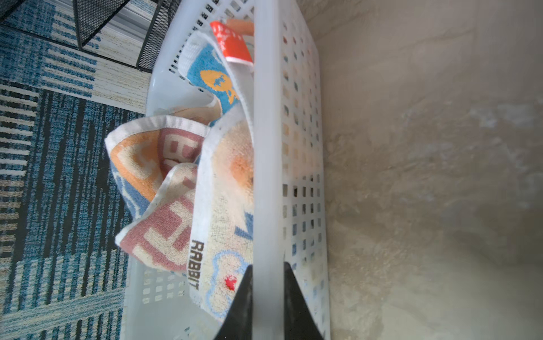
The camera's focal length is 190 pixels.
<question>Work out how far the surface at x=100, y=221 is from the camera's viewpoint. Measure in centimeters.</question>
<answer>34.6 cm.</answer>
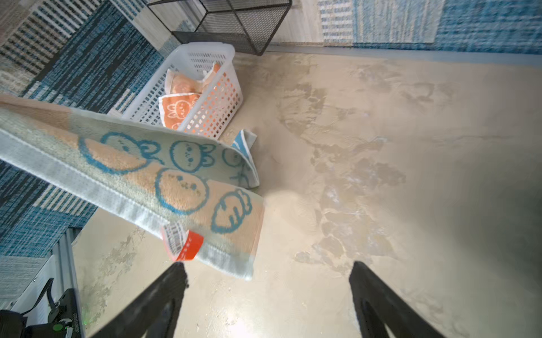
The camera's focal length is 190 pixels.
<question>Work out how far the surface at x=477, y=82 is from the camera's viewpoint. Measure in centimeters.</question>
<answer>24.6 cm.</answer>
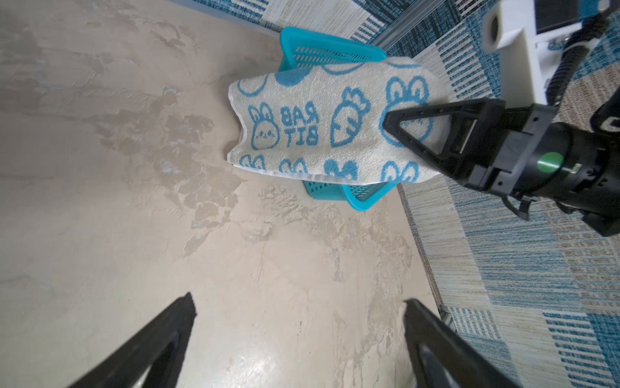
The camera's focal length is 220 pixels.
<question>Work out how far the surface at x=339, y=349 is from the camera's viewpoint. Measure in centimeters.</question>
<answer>34.3 cm.</answer>
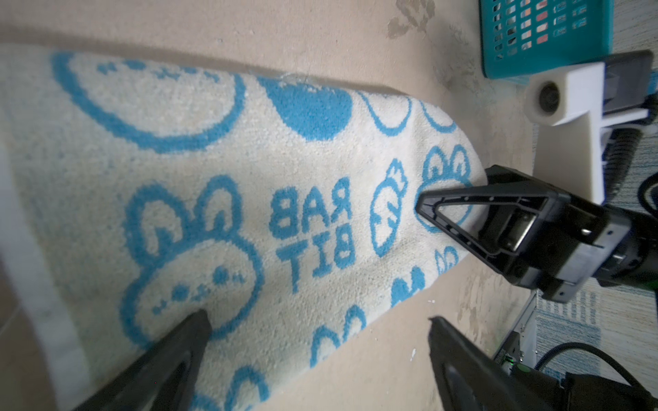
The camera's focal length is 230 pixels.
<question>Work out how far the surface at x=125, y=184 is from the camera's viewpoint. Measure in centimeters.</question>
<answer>7.5 cm.</answer>
